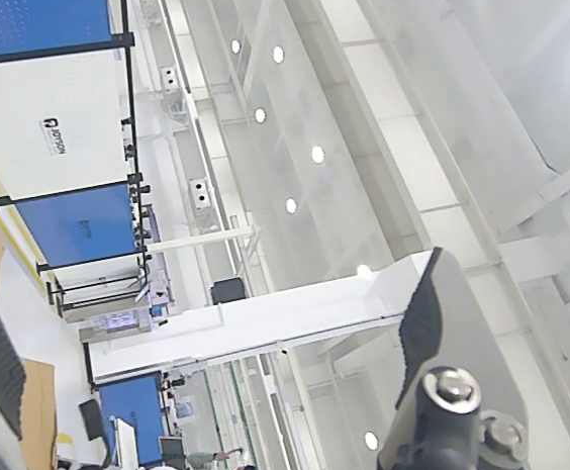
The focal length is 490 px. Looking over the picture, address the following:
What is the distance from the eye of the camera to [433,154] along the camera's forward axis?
5.88m

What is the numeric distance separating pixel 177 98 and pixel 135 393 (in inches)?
177.43

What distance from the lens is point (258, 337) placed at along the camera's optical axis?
19.398ft

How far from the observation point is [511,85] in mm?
5154

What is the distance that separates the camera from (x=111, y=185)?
11.653 ft

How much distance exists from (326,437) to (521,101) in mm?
4968

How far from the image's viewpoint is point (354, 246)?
669.1 cm

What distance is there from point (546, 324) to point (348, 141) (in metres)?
3.12

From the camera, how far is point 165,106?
740.3 centimetres

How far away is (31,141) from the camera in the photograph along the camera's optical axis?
9.398ft

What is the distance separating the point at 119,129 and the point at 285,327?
3.59 m

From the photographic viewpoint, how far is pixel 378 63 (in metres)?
6.22

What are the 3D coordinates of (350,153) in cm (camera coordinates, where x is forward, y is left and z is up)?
(666.0, -85.4, 108.8)

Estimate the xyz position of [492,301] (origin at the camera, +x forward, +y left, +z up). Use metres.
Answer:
(5.341, -2.101, -0.686)

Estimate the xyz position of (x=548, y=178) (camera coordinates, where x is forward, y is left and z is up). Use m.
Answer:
(4.964, -2.456, 0.533)

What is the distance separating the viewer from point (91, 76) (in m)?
2.60

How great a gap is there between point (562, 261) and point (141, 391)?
15.796 feet

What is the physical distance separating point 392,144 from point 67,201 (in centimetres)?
376.4
